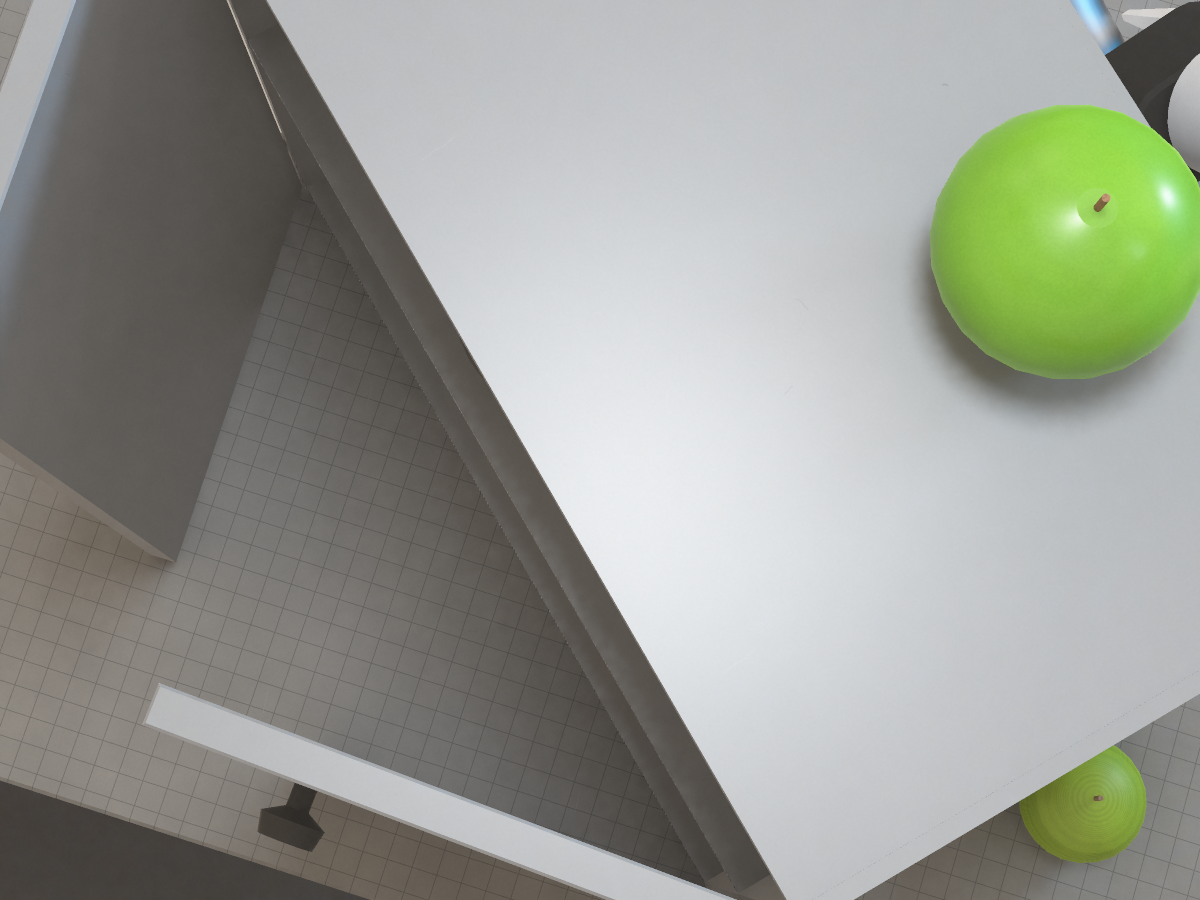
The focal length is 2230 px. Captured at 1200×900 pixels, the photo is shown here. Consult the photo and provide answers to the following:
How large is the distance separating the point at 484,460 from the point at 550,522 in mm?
234

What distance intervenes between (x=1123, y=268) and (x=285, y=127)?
1.791ft

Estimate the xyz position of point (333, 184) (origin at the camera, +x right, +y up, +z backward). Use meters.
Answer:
(-0.114, 0.114, -0.955)

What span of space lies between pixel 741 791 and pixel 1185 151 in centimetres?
40.6

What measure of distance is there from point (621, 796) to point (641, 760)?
0.071 feet

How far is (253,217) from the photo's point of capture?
1094mm

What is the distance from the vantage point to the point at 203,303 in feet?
3.42

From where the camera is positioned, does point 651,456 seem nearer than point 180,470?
Yes

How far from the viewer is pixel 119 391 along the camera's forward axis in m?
0.94

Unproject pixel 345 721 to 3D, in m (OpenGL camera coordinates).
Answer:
(-0.131, -0.139, -1.143)

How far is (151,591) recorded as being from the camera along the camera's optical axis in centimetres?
115.3

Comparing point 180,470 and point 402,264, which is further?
point 180,470

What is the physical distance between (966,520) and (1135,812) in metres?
0.44

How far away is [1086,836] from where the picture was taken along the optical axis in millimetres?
1086

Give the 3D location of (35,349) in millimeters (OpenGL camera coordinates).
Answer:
(-204, 36, -805)

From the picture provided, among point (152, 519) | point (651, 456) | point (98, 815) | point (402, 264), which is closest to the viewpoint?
point (651, 456)

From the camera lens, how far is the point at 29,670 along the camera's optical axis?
114.5 cm

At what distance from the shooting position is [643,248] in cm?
72.3

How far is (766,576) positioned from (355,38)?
222mm

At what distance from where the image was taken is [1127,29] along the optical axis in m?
1.21

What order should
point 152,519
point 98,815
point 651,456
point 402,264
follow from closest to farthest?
point 651,456, point 402,264, point 152,519, point 98,815

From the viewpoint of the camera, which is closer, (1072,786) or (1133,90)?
(1133,90)

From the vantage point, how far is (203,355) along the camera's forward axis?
1075mm
